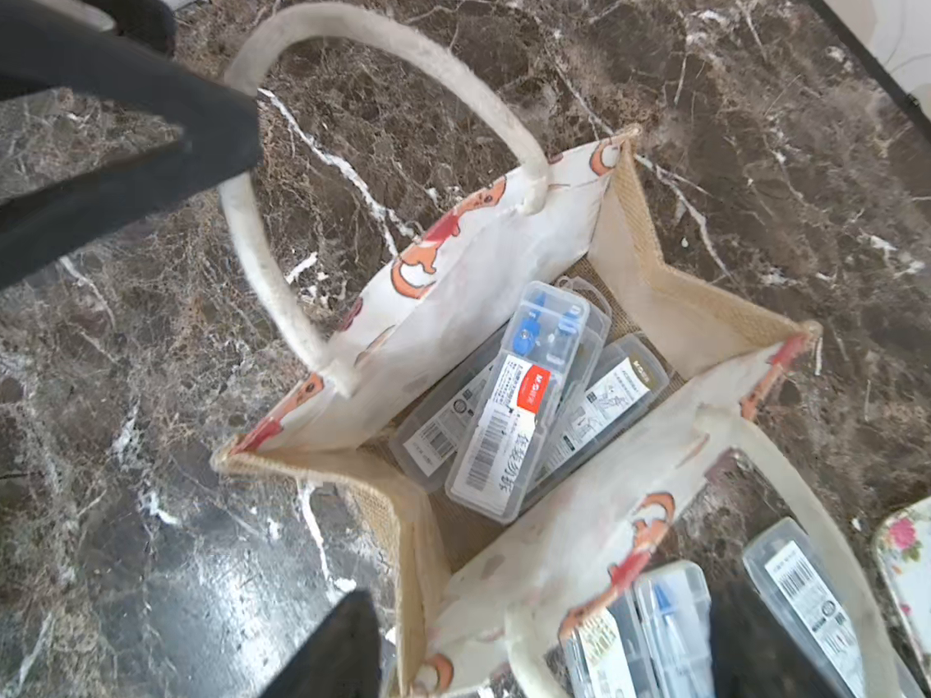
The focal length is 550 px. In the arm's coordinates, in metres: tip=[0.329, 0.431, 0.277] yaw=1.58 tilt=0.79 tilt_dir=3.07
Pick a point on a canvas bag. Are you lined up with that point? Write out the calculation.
Canvas bag: at (477, 618)
Spot straight below the gripper: (514, 535)
Gap right in the picture ≈ -0.017 m
Gap up in the picture ≈ -0.028 m
Picture right, in the arm's axes = (cos(yaw), sin(yaw)) = (cos(1.58), sin(1.58)) = (-0.009, 1.000)
Picture up, in the arm's axes = (-sin(yaw), cos(yaw)) = (-1.000, -0.009)
Move = gap right × picture right + gap up × picture up = -0.017 × (-0.009, 1.000) + (-0.028) × (-1.000, -0.009) = (0.028, -0.017) m
Target = tip + move = (0.329, 0.431) + (0.028, -0.017) = (0.357, 0.414) m
Length of the move = √(0.028² + (-0.017)²) = 0.033 m
Lined up (within 0.02 m)? 0.033 ≥ 0.02, so no
